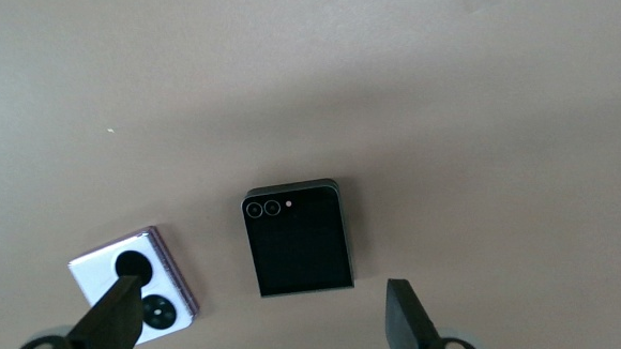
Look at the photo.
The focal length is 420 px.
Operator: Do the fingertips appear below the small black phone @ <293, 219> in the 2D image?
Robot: Yes
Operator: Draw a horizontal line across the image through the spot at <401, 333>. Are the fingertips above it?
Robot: Yes
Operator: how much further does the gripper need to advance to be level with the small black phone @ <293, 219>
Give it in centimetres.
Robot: 13.5cm
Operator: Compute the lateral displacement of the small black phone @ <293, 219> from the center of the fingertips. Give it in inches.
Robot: Right 0.5in
